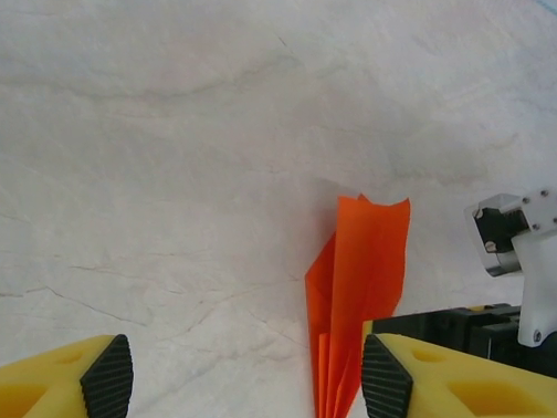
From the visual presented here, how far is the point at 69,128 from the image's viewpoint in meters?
0.246

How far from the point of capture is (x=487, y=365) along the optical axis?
0.077 meters

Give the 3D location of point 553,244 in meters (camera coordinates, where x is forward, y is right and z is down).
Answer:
(0.235, 0.141, 0.018)

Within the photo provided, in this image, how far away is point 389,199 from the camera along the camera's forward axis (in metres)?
0.394

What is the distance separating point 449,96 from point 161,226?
14.20 inches

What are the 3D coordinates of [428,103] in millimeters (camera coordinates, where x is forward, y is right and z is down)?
(457, 154, -109)

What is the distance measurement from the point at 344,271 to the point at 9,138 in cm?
24.1

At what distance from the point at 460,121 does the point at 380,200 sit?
170mm

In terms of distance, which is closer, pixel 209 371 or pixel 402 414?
pixel 402 414

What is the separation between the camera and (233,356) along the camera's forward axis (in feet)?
0.920

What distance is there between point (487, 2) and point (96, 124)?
21.71 inches

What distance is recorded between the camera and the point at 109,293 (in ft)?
0.797

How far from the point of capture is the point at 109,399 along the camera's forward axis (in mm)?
80

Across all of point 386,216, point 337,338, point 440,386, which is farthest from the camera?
point 386,216

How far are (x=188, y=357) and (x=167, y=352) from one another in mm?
14

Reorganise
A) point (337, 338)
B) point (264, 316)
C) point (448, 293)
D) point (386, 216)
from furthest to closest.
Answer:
point (448, 293), point (386, 216), point (337, 338), point (264, 316)

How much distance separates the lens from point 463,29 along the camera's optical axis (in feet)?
1.738

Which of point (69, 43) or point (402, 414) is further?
point (69, 43)

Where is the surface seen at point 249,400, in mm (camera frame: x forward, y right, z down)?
(281, -19, 123)

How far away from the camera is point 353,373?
322mm

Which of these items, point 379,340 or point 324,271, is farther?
point 324,271

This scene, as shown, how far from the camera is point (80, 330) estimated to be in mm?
230
